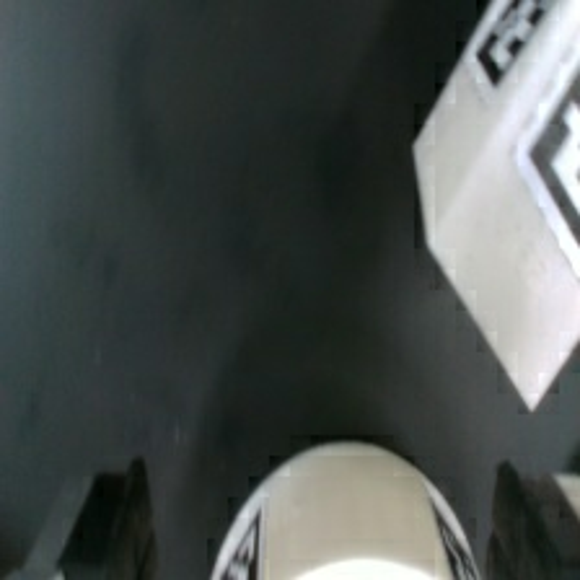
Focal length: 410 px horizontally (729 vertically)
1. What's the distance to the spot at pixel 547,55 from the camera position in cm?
The spot at pixel 547,55 sits 8 centimeters from the camera.
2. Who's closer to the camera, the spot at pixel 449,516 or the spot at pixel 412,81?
Of the spot at pixel 449,516 and the spot at pixel 412,81, the camera is closer to the spot at pixel 412,81.
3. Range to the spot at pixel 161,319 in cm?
The photo places the spot at pixel 161,319 at a depth of 13 centimeters.
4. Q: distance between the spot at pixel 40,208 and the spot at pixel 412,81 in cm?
The real-world distance between the spot at pixel 40,208 and the spot at pixel 412,81 is approximately 11 centimeters.
